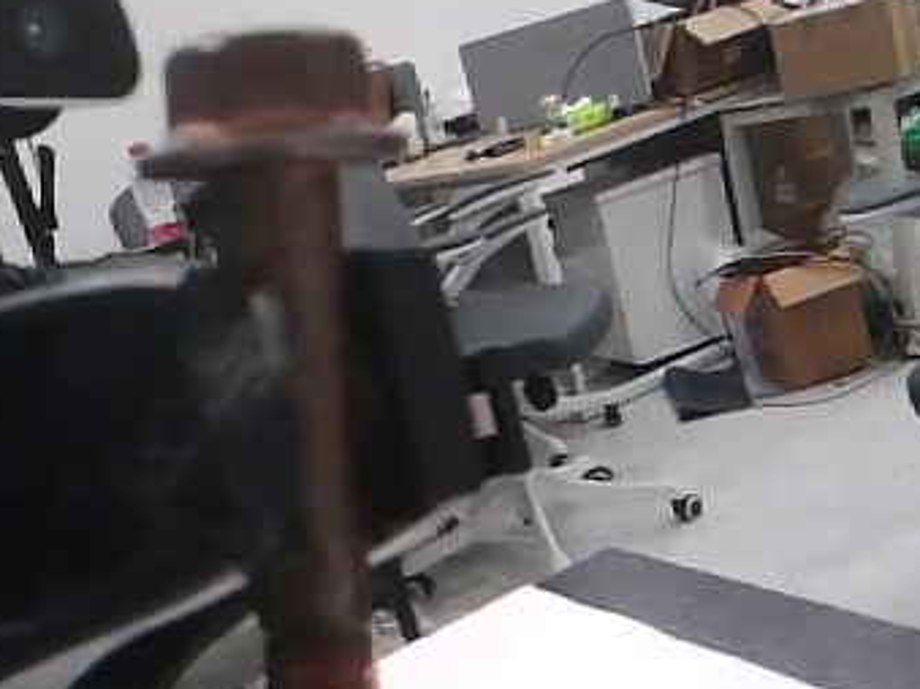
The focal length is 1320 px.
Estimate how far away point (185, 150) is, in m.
0.10
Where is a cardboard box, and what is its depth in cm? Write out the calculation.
Pixel: (850, 44)
Endpoints: (778, 60), (919, 29)
Size in pixels = sqrt((919 - 778)**2 + (60 - 29)**2) = 144 px
Real size ~ 33.8 cm
Depth = focal length * real size / size in pixels = 1320 * 33.8 / 144 = 309.8 cm
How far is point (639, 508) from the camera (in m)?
3.05
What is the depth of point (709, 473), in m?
3.15
